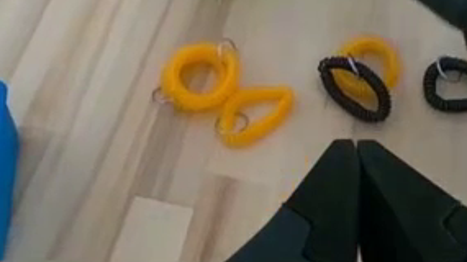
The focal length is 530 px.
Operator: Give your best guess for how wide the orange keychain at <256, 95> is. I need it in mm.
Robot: approximately 37 millimetres
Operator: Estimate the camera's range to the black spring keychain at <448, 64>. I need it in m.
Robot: approximately 0.415 metres
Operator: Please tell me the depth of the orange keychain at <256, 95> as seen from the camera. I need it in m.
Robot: approximately 0.390 metres
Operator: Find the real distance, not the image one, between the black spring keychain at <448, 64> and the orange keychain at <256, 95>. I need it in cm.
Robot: approximately 15.1 centimetres
